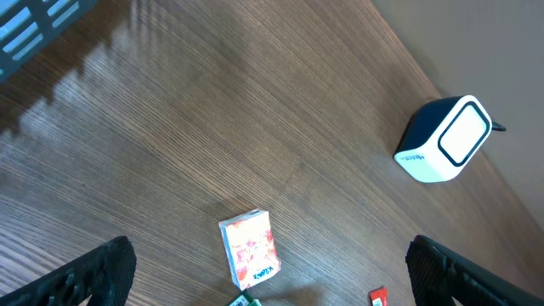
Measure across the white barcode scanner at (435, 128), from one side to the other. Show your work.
Actual size ≈ 10.7 cm
Edges: (418, 110), (467, 162)
Size in the image = √((467 - 418)² + (162 - 110)²) = 71 px
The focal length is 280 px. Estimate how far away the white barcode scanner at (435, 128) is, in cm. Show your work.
Distance from the camera = focal length · actual size / size in the image = 280 · 10.7 / 71 = 42.2 cm
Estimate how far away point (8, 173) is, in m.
0.23
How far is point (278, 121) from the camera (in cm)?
34.9
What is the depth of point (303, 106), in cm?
36.7
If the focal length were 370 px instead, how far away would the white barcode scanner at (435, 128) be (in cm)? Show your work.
Distance from the camera = focal length · actual size / size in the image = 370 · 10.7 / 71 = 55.8 cm
